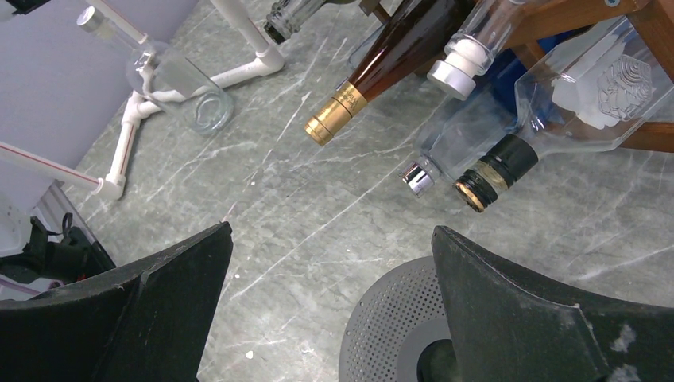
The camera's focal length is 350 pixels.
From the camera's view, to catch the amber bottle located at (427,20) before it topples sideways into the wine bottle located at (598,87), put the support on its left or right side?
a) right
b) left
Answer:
a
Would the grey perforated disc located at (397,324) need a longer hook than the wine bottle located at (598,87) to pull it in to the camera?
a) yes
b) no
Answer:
a
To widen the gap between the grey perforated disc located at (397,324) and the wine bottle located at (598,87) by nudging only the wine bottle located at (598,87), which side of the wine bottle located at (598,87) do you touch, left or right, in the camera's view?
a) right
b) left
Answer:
b
